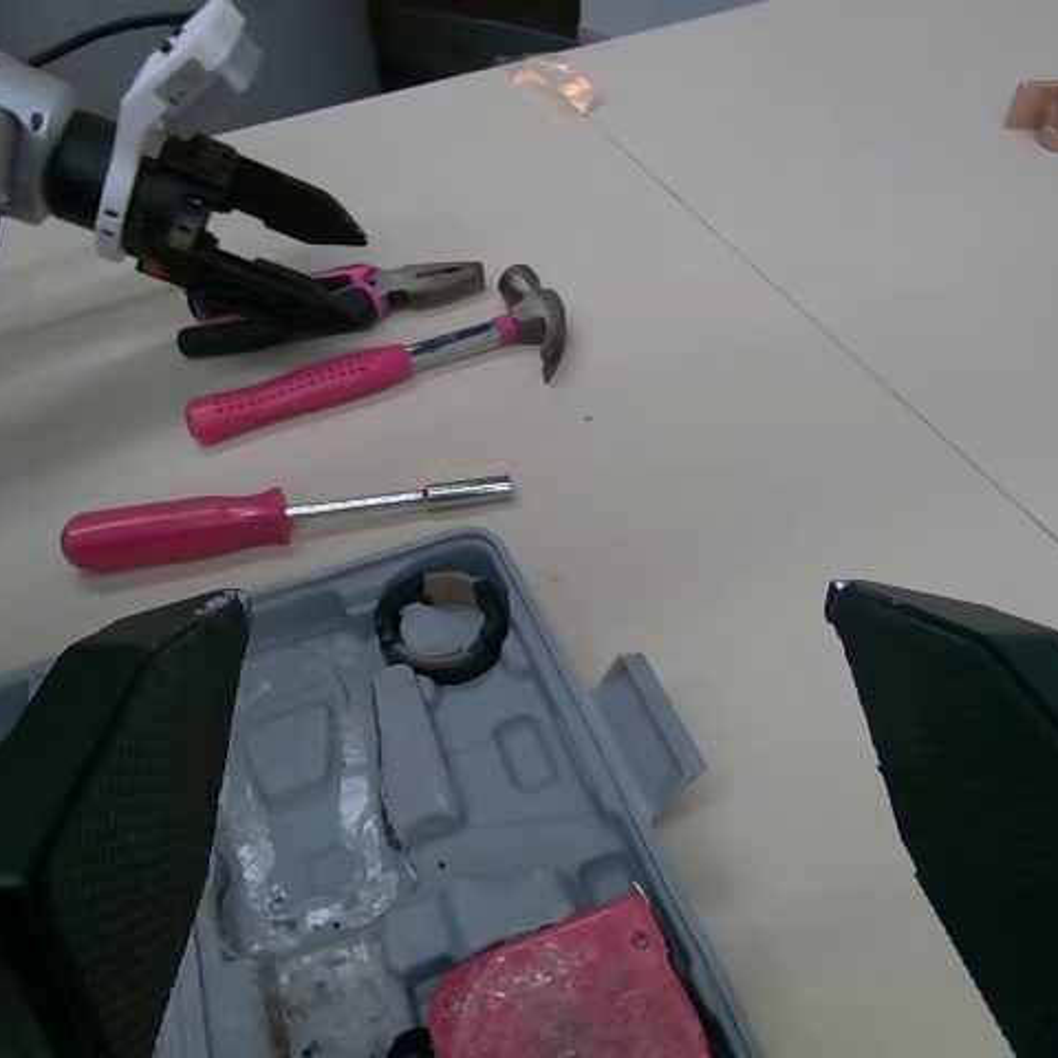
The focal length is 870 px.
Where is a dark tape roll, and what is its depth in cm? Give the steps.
Location: (435, 589)
Edges: (375, 628), (508, 628)
Apparent span = 508 − 375 = 133 px
Actual span ≈ 4.3 cm
Depth = focal length × actual span / apparent span = 870 × 4.3 / 133 = 28.1 cm
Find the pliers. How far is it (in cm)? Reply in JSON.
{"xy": [371, 292], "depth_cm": 43.9}
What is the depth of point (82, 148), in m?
0.368
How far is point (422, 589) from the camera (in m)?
0.295
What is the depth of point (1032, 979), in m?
0.069
